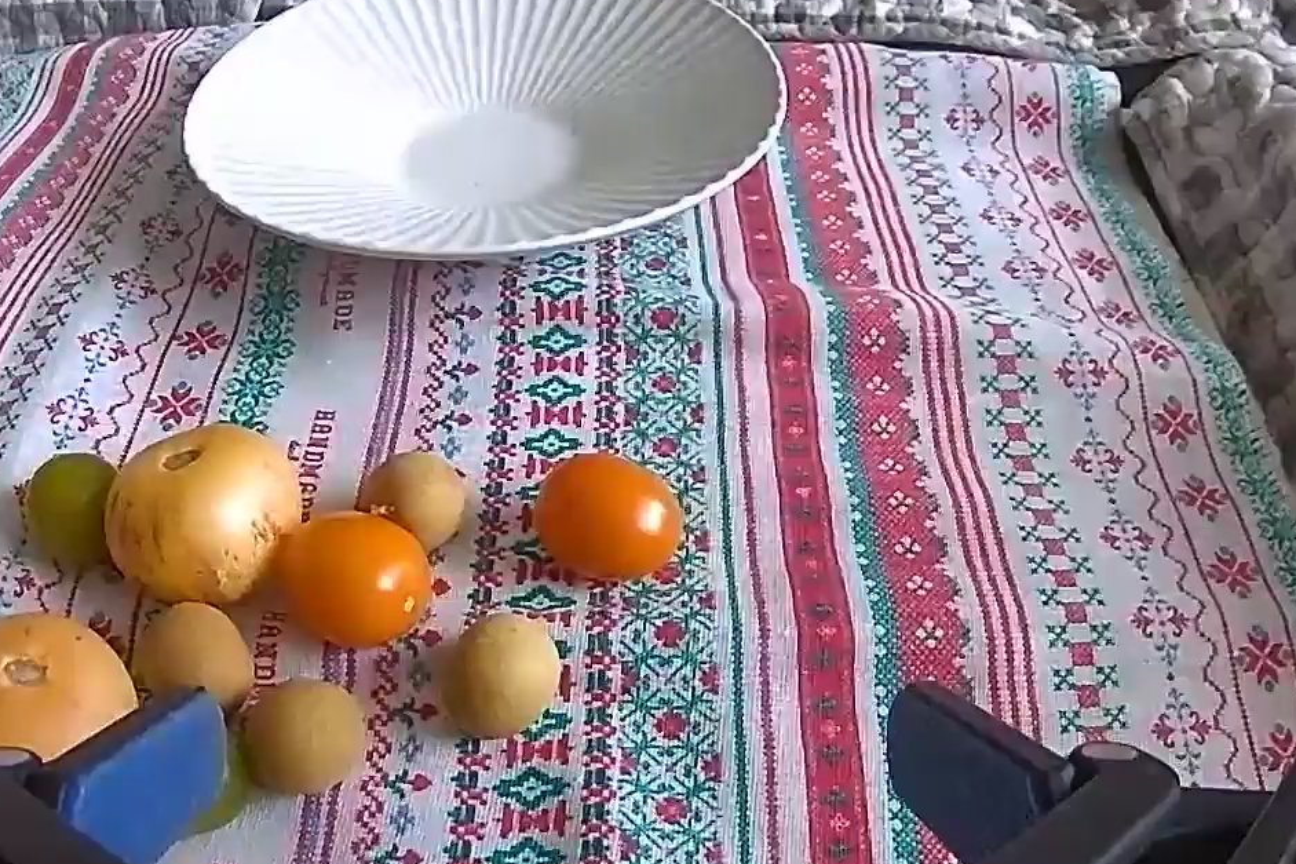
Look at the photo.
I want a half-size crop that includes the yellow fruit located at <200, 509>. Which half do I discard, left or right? right
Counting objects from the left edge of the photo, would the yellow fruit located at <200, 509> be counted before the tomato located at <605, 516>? yes
